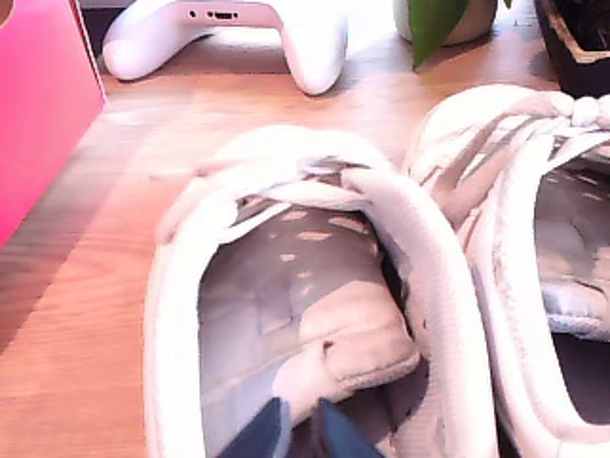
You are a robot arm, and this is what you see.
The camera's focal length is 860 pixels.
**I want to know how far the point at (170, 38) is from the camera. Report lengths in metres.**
0.548 metres.

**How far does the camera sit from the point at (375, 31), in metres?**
0.569 metres.

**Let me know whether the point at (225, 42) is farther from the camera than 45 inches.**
No.

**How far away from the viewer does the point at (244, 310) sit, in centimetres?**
26.6 centimetres.

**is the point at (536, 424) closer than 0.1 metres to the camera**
No.

